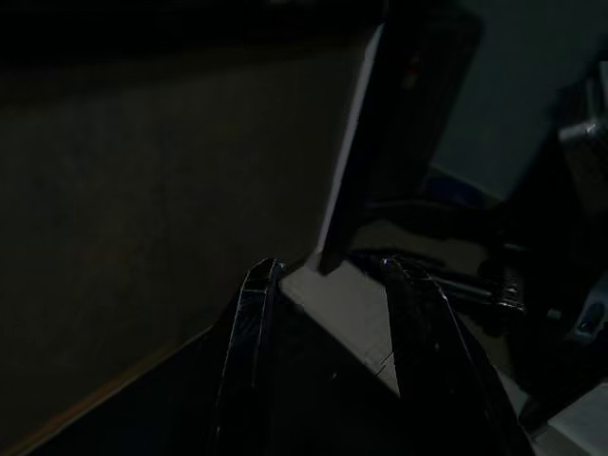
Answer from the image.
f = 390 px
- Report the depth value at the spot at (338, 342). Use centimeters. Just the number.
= 101.0
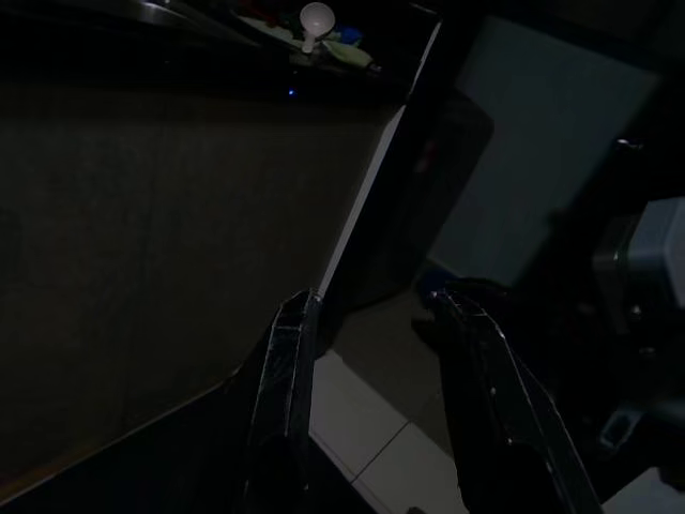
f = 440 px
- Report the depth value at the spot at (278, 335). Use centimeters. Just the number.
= 8.6
